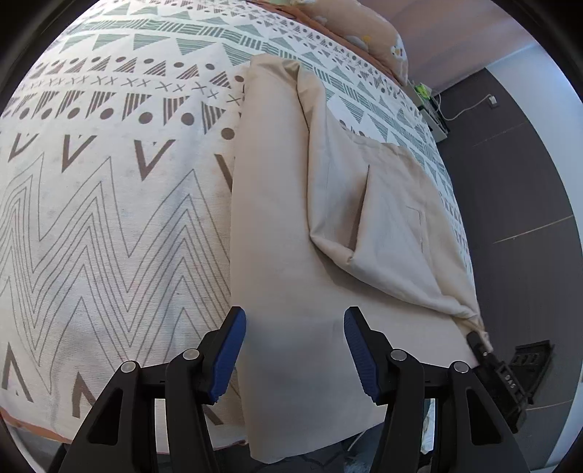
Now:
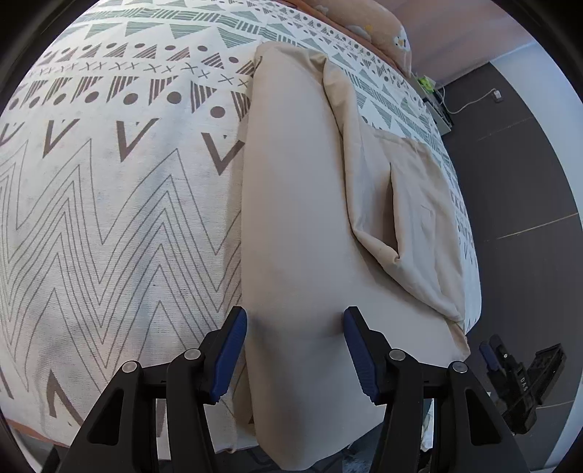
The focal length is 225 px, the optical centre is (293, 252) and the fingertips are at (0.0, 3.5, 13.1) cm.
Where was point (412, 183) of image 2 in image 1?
[394, 186]
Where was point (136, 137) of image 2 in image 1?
[154, 157]
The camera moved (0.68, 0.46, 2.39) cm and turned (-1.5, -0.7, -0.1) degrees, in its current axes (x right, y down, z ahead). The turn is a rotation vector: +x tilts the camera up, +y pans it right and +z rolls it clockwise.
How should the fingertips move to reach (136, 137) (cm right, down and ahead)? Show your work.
Same point in image 1: (154, 157)
Lens distortion: too large to triangulate
Depth by eye ≈ 12.0 cm
Right of the camera ≈ -11.7 cm
Down from the camera ≈ -8.6 cm
Offset = (right, down, depth) - fingertips = (-11.7, -8.6, 12.0) - (0.0, 3.5, 13.1) = (-11.7, -12.1, -1.1) cm
Would the fingertips close on that exact spot? no
